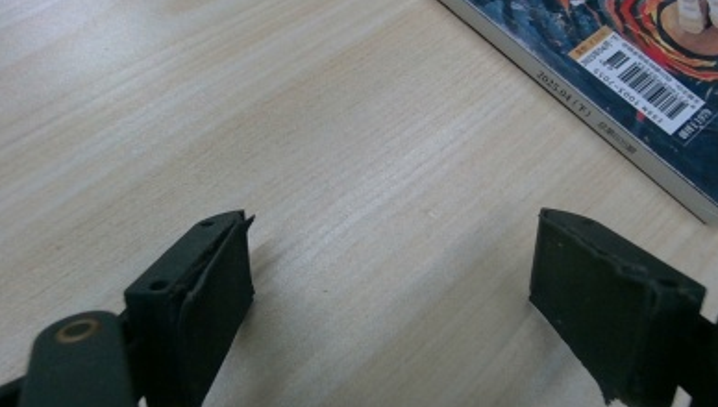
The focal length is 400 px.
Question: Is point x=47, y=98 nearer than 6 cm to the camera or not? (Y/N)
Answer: N

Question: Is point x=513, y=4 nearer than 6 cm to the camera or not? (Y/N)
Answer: N

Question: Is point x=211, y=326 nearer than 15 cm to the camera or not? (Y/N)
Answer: Y

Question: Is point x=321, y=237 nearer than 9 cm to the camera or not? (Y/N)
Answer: N

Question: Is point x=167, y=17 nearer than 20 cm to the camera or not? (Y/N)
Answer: Y

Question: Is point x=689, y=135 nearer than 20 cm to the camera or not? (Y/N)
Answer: Y

